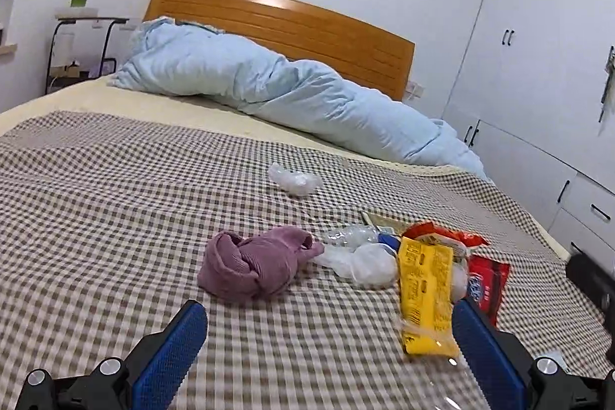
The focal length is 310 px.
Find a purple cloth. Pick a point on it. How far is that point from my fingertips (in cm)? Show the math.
Where the fingertips would meet: at (327, 296), depth ≈ 13.1 cm
Purple cloth: at (256, 262), depth ≈ 25.6 cm
Forward = object depth - fingertip depth = 25.6 - 13.1 = 12.5 cm
Right of the fingertips ≈ -6.0 cm
Down from the fingertips ≈ 0.4 cm
Distance = √(forward² + right² + down²) = √(12.5² + (-6.0)² + 0.4²) = 13.9 cm
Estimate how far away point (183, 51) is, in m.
0.906
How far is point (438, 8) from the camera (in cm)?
174.7
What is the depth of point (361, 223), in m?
0.498
